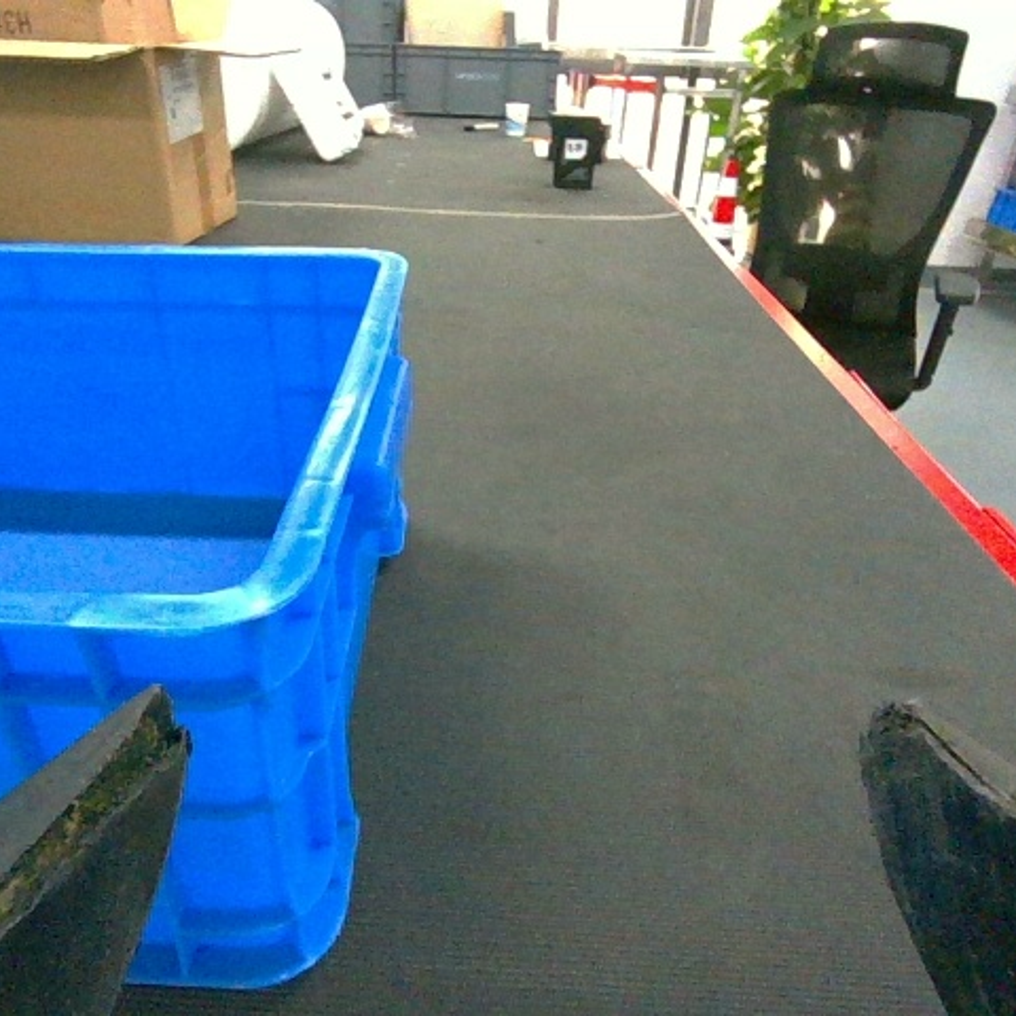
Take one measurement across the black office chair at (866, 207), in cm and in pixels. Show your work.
Real size ≈ 43.0 cm
Endpoints: (761, 188), (944, 222)
Apparent size = sqrt((944 - 761)^2 + (222 - 188)^2) = 186 px
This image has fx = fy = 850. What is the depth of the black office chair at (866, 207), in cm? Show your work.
Depth = focal length * real size / apparent size = 850 * 43.0 / 186 = 196.5 cm
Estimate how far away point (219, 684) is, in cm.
21.4
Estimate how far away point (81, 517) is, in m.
0.52
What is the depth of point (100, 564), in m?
0.48
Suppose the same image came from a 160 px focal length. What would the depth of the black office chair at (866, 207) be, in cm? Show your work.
Depth = focal length * real size / apparent size = 160 * 43.0 / 186 = 37.0 cm
